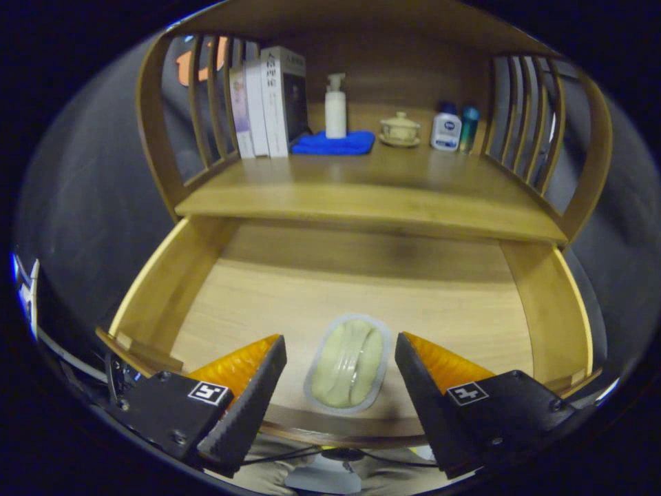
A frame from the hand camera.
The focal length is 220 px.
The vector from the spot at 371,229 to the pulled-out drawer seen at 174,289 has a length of 32 cm.
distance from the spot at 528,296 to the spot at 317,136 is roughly 51 cm
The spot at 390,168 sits 30 cm from the camera.
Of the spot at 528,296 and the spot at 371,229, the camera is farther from the spot at 371,229.
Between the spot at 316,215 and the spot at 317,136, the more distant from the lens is the spot at 317,136.
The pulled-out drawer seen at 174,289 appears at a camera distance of 23 cm.
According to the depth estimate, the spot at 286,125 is 32 cm from the camera.
